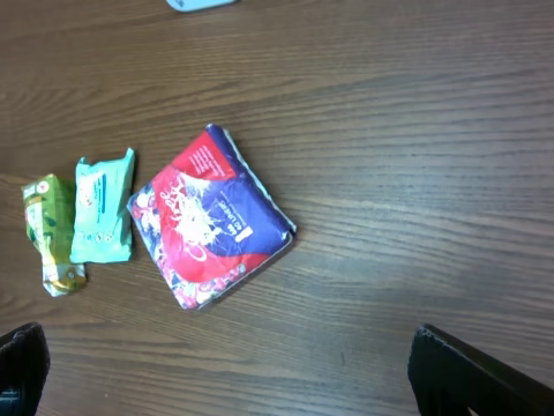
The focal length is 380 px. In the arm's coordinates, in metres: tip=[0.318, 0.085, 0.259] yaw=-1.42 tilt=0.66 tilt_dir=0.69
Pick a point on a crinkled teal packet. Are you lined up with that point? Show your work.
Crinkled teal packet: at (103, 236)
Going straight down, the gripper lands at: (335, 279)
Gap right in the picture ~ -0.251 m
Gap up in the picture ~ 0.040 m
Picture right, in the arm's axes = (cos(yaw), sin(yaw)) = (cos(-1.42), sin(-1.42)) = (0.150, -0.989)
Picture up, in the arm's axes = (-sin(yaw), cos(yaw)) = (0.989, 0.150)
Move = gap right * picture right + gap up * picture up = -0.251 * (0.150, -0.989) + 0.040 * (0.989, 0.150) = (0.002, 0.254) m
Goal = tip + move = (0.318, 0.085) + (0.002, 0.254) = (0.320, 0.339) m
Distance to move = sqrt(0.002**2 + 0.254**2) = 0.254 m
Lined up (within 0.02 m)? 0.254 >= 0.02, so no
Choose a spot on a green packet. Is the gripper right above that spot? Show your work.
Green packet: at (49, 195)
Going straight down, the gripper lands at: (335, 279)
Gap right in the picture ~ -0.324 m
Gap up in the picture ~ 0.089 m
Picture right, in the arm's axes = (cos(yaw), sin(yaw)) = (cos(-1.42), sin(-1.42)) = (0.150, -0.989)
Picture up, in the arm's axes = (-sin(yaw), cos(yaw)) = (0.989, 0.150)
Move = gap right * picture right + gap up * picture up = -0.324 * (0.150, -0.989) + 0.089 * (0.989, 0.150) = (0.039, 0.334) m
Goal = tip + move = (0.318, 0.085) + (0.039, 0.334) = (0.357, 0.419) m
Distance to move = sqrt(0.039**2 + 0.334**2) = 0.336 m
Lined up (within 0.02 m)? 0.336 >= 0.02, so no
